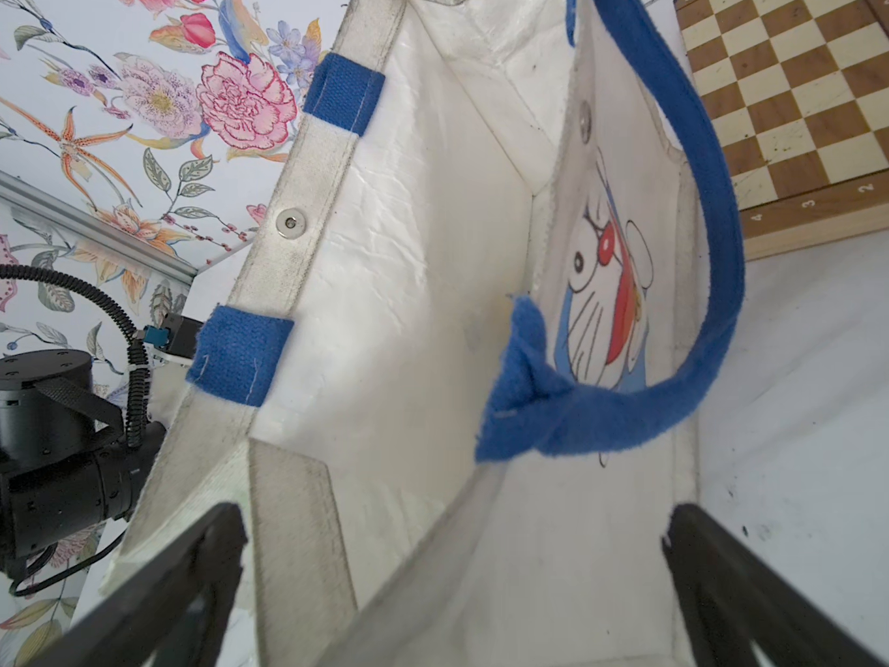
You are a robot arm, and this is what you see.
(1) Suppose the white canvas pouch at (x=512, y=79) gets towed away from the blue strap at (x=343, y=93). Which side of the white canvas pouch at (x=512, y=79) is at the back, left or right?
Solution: left
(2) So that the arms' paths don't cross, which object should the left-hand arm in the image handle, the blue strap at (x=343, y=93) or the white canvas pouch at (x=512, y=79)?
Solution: the blue strap
